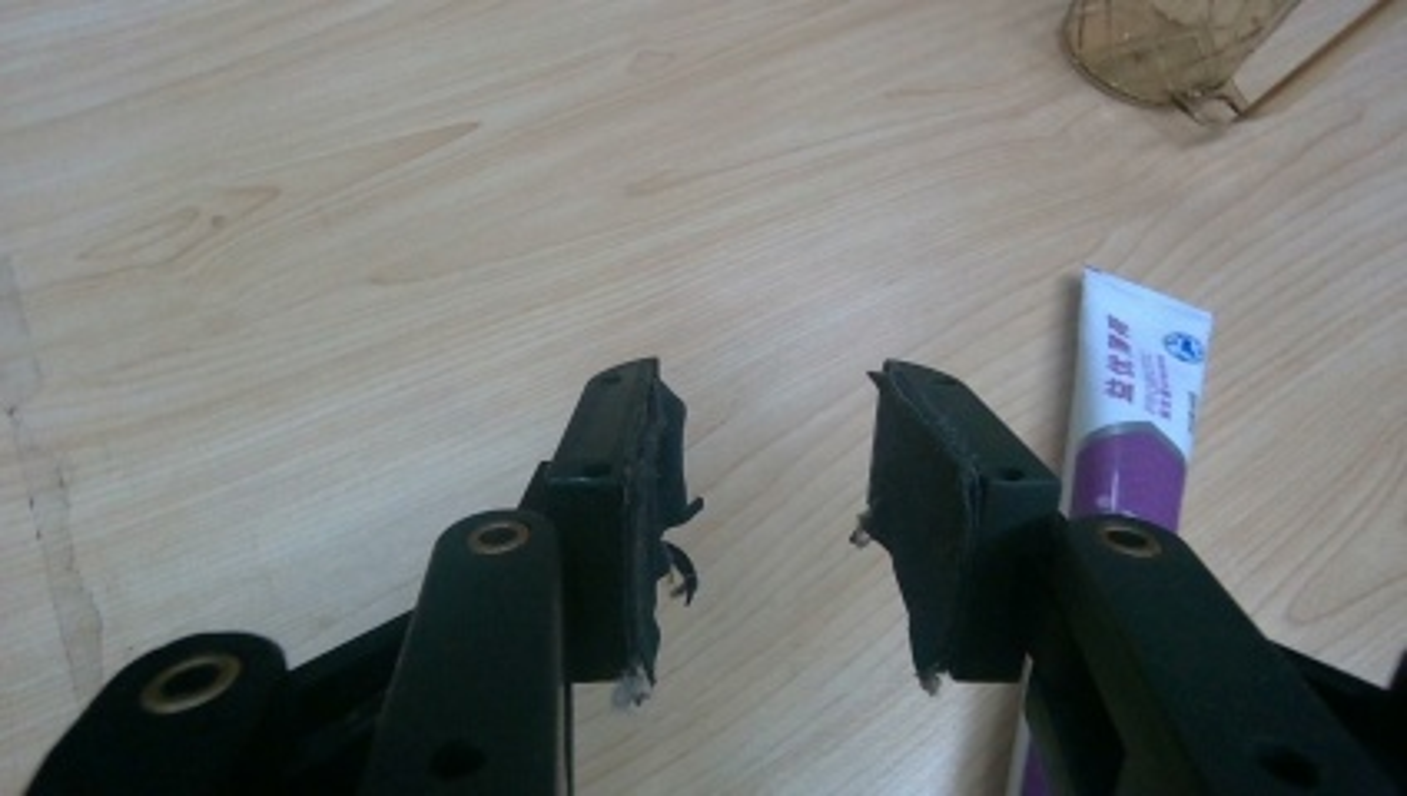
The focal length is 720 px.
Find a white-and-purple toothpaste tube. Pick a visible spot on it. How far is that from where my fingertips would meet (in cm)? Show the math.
Where the fingertips would meet: pixel (765, 446), depth ~ 11.4 cm
White-and-purple toothpaste tube: pixel (1146, 333), depth ~ 23.6 cm
Ahead = object depth - fingertip depth = 23.6 - 11.4 = 12.2 cm
Right of the fingertips ~ 13.7 cm
Down from the fingertips ~ -2.9 cm
Distance = sqrt(ahead**2 + right**2 + down**2) = sqrt(12.2**2 + 13.7**2 + (-2.9)**2) = 18.6 cm
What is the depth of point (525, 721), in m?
0.05
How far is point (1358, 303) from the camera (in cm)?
26.4
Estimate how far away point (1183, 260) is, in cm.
26.6
